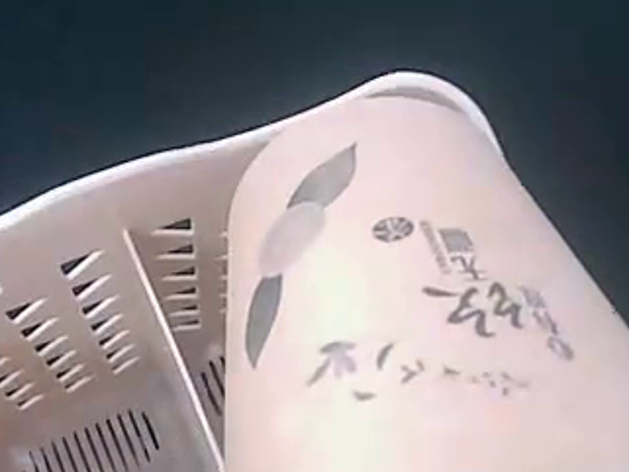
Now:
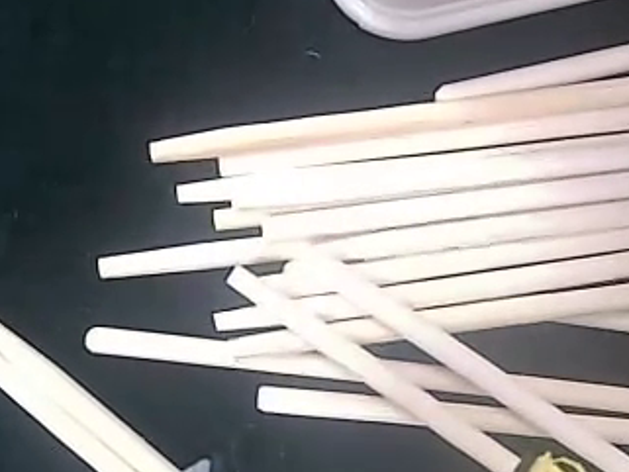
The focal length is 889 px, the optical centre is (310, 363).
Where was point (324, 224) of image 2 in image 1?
out of view
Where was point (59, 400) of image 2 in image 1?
out of view
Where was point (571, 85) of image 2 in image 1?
out of view
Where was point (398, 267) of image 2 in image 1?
out of view
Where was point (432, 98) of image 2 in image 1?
out of view
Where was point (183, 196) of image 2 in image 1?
out of view
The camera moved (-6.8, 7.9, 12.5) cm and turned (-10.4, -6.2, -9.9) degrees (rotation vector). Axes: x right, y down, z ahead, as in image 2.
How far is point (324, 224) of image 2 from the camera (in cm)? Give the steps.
Same point in image 1: out of view, so can't triangulate
Depth by eye: about 19.4 cm
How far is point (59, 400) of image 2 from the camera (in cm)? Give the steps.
Same point in image 1: out of view, so can't triangulate
Depth by eye: about 19.6 cm
